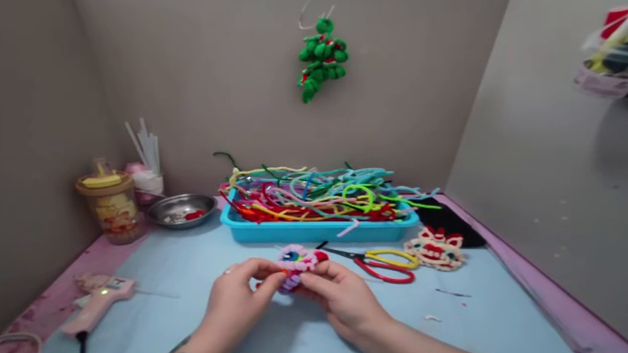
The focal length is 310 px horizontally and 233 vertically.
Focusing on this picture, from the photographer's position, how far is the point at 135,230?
1.839ft

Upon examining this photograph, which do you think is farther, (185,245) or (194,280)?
(185,245)

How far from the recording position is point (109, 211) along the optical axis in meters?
0.515

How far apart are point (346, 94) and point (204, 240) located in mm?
509

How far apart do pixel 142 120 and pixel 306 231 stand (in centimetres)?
46.9

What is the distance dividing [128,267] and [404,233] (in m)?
0.512

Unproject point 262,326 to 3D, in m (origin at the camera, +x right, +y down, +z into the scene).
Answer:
(-0.068, 0.262, 0.399)

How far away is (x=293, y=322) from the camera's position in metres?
0.412

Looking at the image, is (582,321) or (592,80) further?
(582,321)

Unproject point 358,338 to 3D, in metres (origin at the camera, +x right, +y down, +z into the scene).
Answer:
(0.047, 0.234, 0.343)

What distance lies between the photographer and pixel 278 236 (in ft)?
1.944

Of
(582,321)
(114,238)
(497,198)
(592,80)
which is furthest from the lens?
(497,198)

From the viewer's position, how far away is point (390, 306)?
45.1cm

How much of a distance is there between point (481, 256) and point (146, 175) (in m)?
0.687

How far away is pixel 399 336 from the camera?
32.8 centimetres

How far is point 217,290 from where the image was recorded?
0.341 meters

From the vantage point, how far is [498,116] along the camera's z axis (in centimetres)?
64.2

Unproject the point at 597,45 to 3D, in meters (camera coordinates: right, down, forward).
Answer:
(0.281, -0.175, 0.351)

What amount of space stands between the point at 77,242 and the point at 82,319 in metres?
0.200

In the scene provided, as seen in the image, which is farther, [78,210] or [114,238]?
[114,238]

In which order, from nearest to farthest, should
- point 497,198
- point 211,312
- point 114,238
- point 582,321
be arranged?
1. point 211,312
2. point 582,321
3. point 114,238
4. point 497,198

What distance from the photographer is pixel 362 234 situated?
0.611 m

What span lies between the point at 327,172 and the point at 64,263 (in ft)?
1.820
